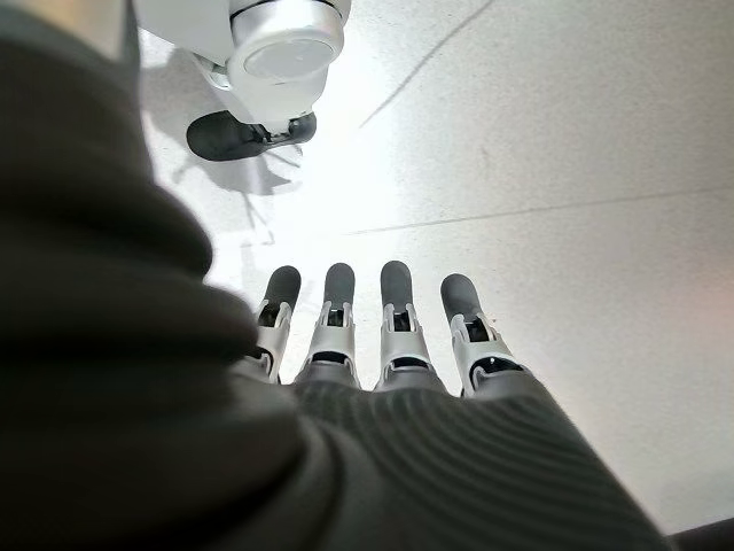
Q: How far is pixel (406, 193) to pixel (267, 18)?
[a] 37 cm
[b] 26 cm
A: a
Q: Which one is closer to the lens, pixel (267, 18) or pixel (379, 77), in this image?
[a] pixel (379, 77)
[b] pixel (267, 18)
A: b
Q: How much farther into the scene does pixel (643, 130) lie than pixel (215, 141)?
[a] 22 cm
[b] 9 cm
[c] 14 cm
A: b
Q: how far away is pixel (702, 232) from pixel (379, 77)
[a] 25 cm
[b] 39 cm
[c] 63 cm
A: c
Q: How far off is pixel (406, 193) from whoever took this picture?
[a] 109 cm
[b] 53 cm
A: b
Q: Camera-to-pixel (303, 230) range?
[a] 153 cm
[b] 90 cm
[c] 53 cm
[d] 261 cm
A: c
